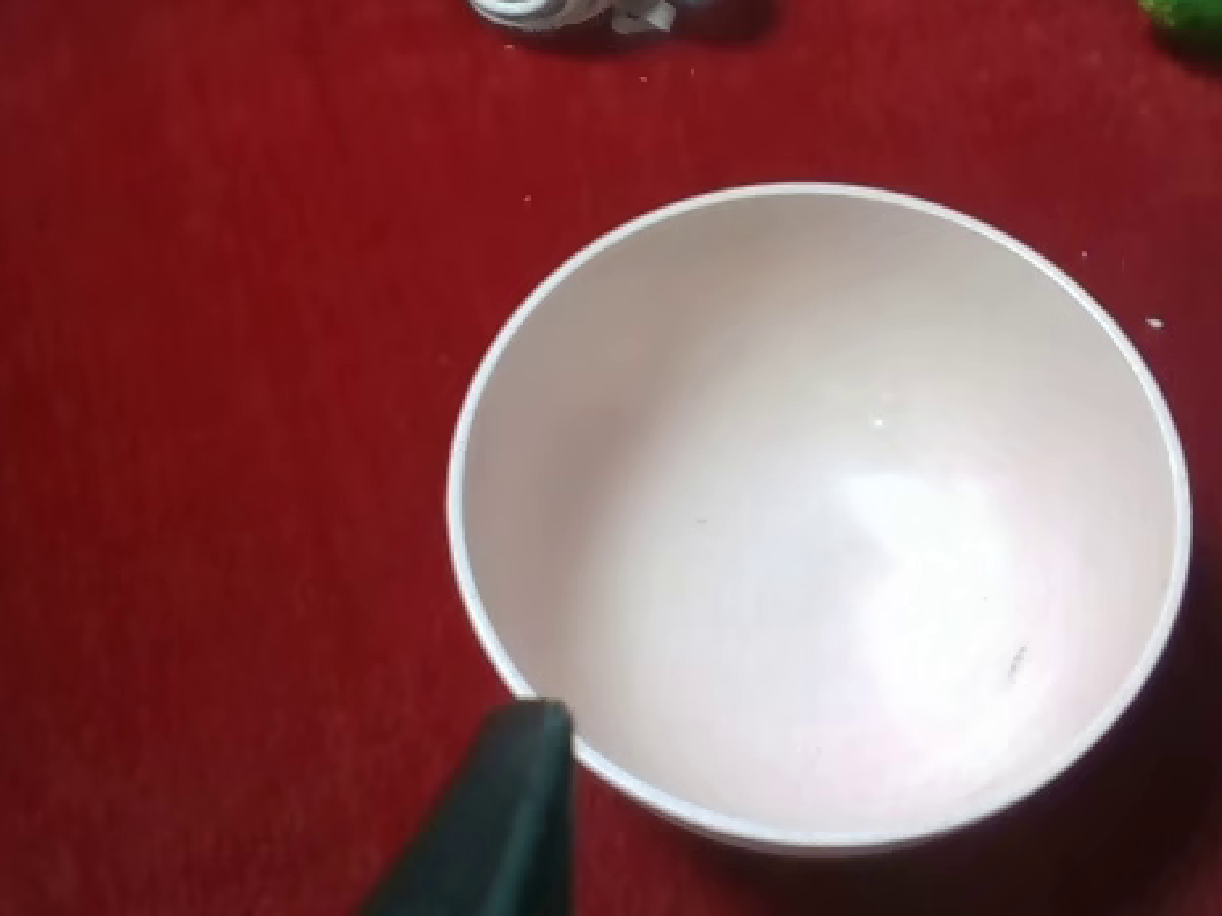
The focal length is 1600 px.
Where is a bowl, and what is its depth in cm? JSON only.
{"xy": [819, 510], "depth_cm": 37.1}
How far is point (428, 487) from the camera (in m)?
0.387
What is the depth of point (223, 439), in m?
0.397
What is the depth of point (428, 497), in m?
0.385
